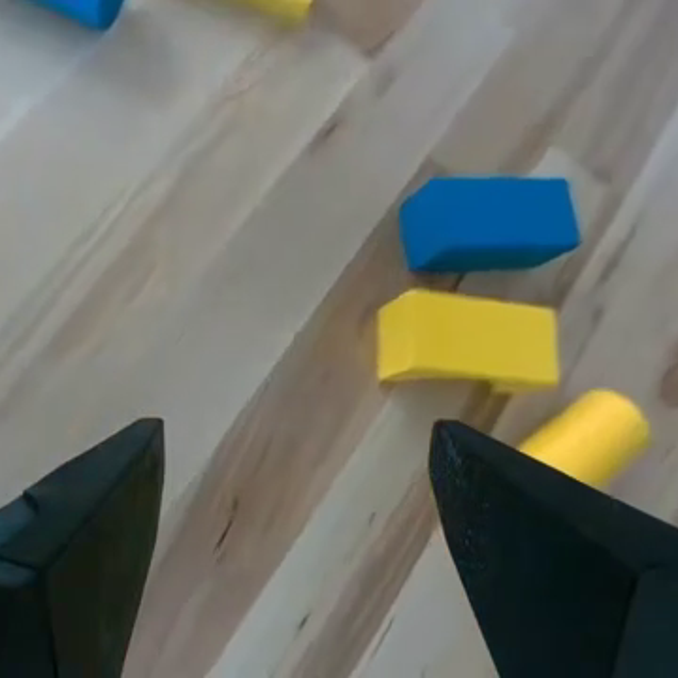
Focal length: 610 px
Q: Numbering them 1 and 2 from the right in this photo, which gets number 1, the yellow block at <468, 341> or the yellow cylinder at <582, 437>?
A: The yellow cylinder
Q: If only the right half of the picture were blacked out, would the blue block at <488, 219> be mostly blacked out too?
A: Yes
Q: If the yellow block at <468, 341> were knocked directly away from the yellow cylinder at <582, 437>, would it slide toward the right or left edge of the picture?
A: Left
Q: Compared with panning right, does panning the camera left carry less or more chance of the blue block at <488, 219> blocking the middle of the view?
A: Less
